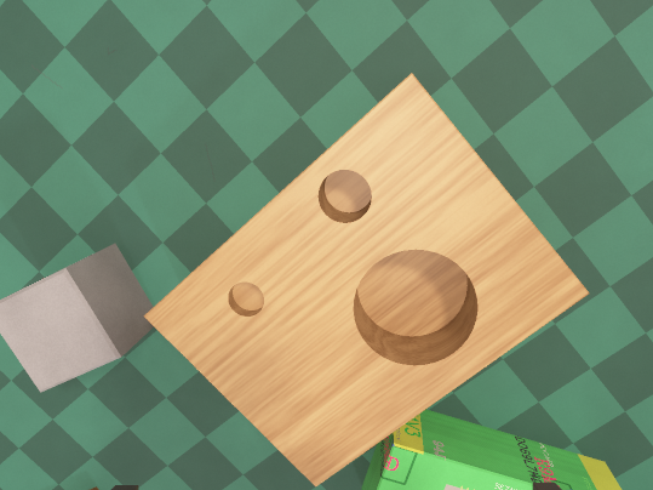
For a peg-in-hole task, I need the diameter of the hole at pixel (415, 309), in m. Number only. 0.049
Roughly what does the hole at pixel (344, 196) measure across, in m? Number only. 0.020
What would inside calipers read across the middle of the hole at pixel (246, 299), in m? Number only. 0.015
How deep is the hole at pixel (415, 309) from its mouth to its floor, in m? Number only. 0.028
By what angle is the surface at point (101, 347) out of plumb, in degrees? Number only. 89
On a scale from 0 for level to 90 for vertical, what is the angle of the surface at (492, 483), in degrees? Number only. 0
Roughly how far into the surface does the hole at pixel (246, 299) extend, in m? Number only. 0.007
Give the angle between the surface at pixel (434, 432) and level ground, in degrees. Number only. 90
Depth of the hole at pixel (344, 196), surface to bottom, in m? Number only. 0.021
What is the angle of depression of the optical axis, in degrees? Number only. 74
